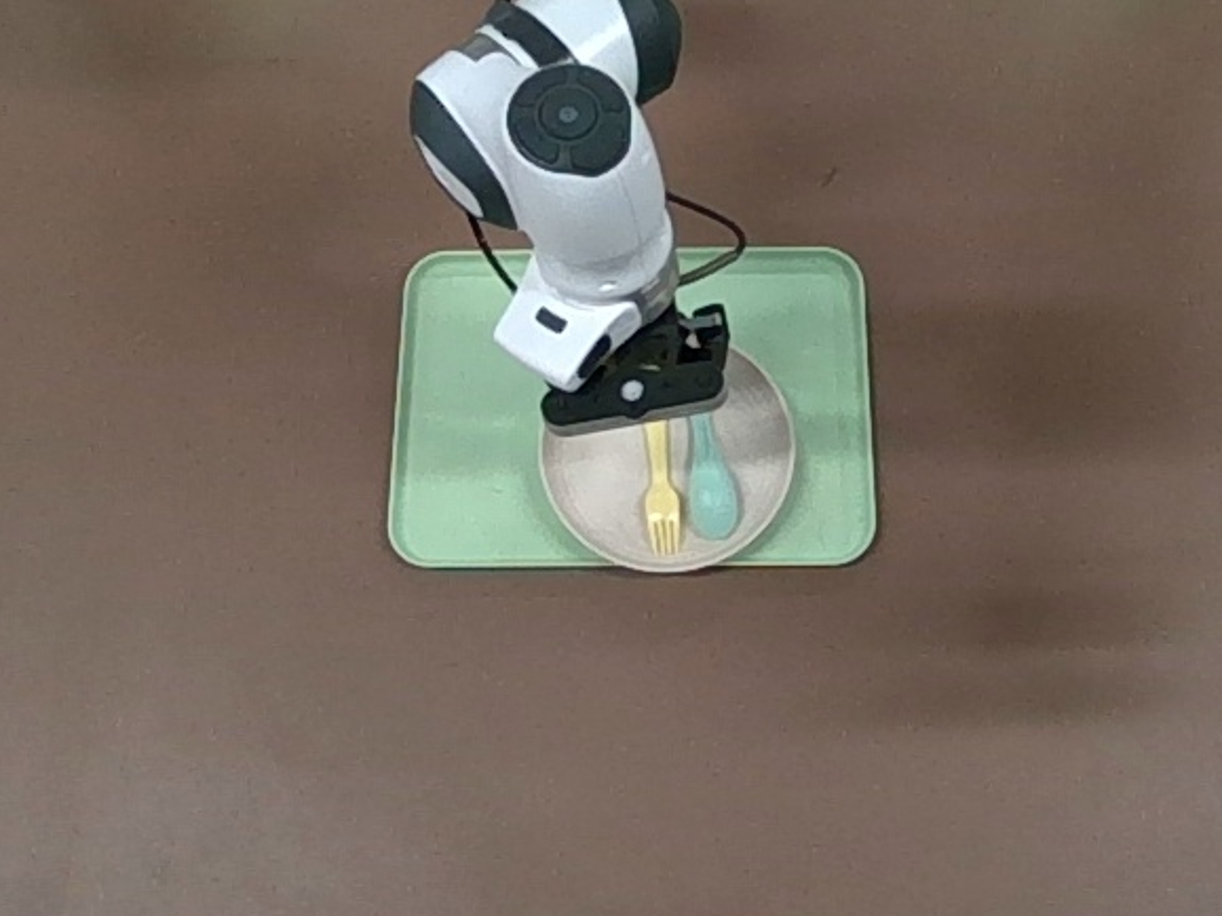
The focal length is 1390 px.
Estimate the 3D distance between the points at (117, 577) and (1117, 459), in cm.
79.6
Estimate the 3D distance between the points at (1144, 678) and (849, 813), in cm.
24.6
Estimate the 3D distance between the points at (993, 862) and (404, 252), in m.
0.671
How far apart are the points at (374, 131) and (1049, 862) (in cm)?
80.8
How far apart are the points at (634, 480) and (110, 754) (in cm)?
44.4
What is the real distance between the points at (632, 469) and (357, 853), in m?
0.348
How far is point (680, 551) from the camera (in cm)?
107.5
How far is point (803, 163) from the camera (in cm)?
121.3
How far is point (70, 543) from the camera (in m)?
1.104
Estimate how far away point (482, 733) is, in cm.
104.4
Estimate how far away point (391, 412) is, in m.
1.136
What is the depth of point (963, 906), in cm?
99.4
